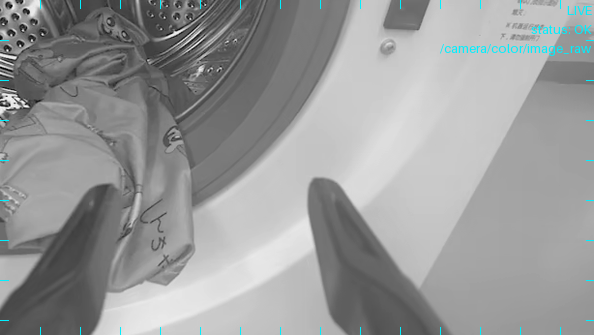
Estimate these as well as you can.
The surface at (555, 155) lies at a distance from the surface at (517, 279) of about 15.5 in.
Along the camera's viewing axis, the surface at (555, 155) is 39.7 in out.
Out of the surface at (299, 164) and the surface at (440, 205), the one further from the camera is the surface at (440, 205).
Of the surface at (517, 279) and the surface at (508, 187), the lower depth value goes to the surface at (517, 279).
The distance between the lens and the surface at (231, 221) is 12.0 in.
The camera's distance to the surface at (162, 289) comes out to 12.6 in.
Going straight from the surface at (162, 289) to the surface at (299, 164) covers 5.0 in.
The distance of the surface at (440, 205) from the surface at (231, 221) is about 5.5 in.
